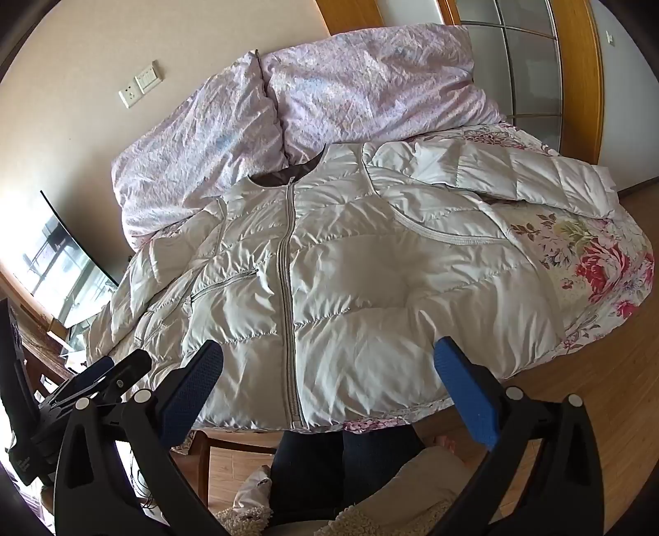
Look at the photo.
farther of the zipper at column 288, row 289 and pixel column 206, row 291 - pixel column 206, row 291
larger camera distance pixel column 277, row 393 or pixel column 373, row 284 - pixel column 373, row 284
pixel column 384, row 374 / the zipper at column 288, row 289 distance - 14.2 centimeters
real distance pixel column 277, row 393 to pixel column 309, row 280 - 12.0 centimeters
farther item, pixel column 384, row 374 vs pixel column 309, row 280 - pixel column 309, row 280
